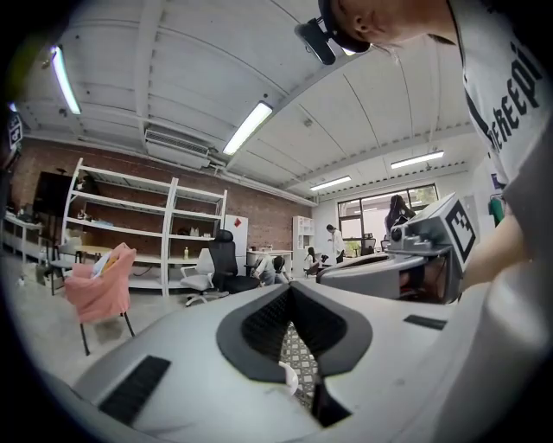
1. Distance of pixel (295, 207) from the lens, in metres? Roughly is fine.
4.6
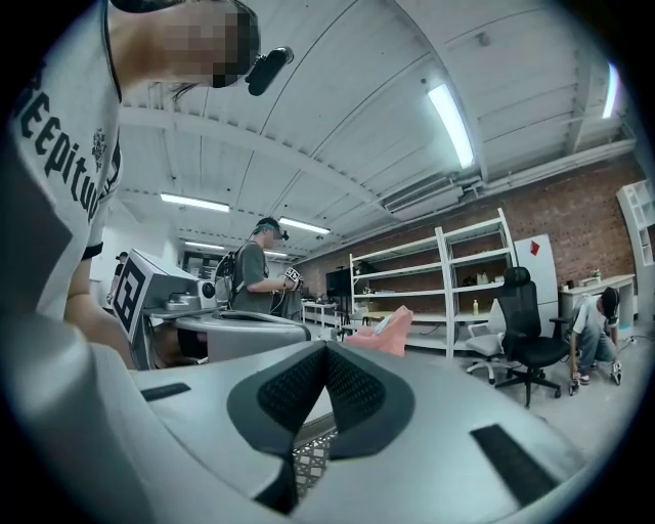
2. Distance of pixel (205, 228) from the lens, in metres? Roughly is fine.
3.4
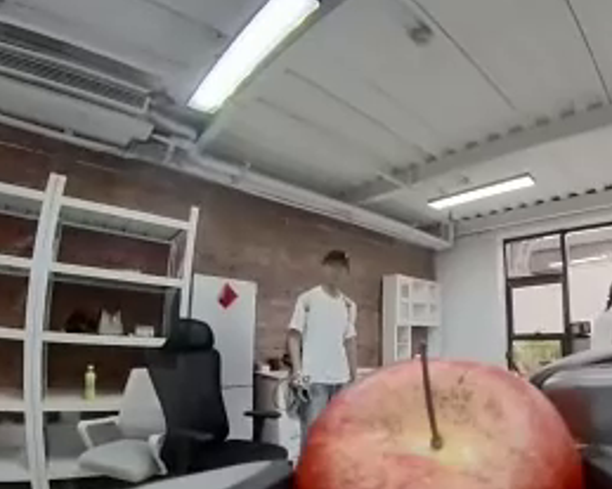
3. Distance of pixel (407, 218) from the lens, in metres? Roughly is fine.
4.8
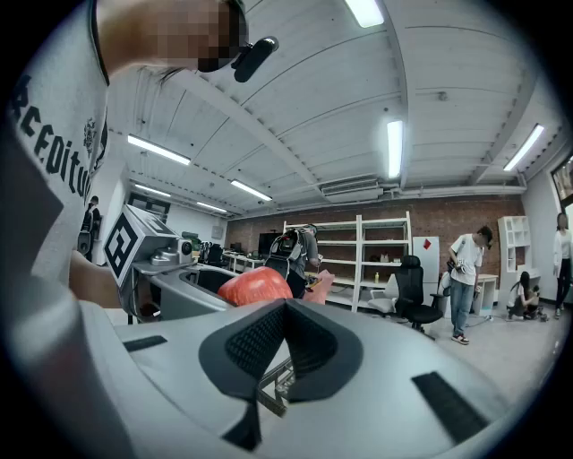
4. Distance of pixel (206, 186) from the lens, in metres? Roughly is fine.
3.4
